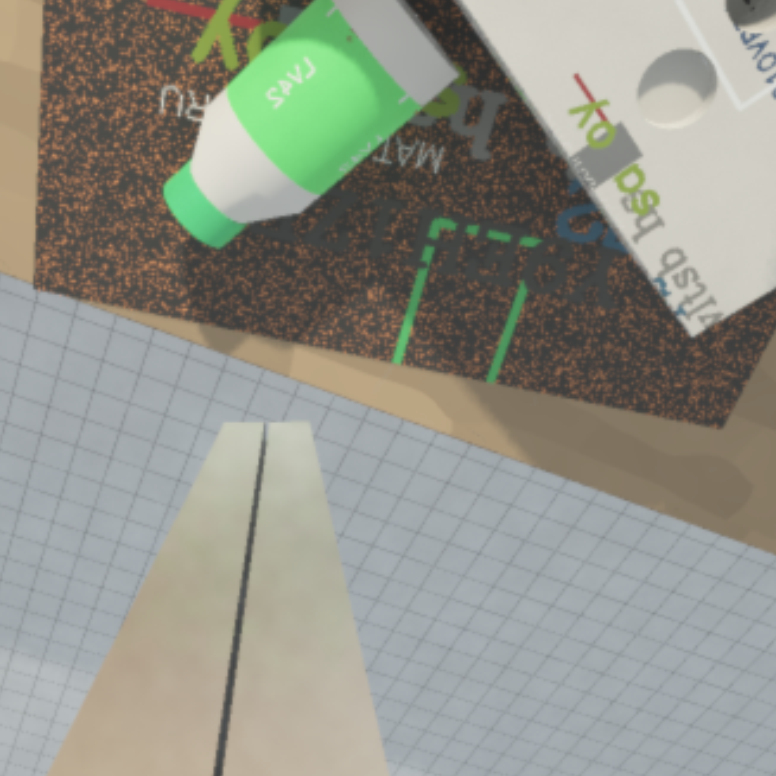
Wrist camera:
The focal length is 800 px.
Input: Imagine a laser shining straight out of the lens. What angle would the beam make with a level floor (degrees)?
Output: 58
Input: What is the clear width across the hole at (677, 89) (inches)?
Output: 0.8
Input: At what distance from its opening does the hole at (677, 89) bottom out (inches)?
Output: 0.2
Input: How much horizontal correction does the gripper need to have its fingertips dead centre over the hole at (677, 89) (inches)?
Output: 4.0
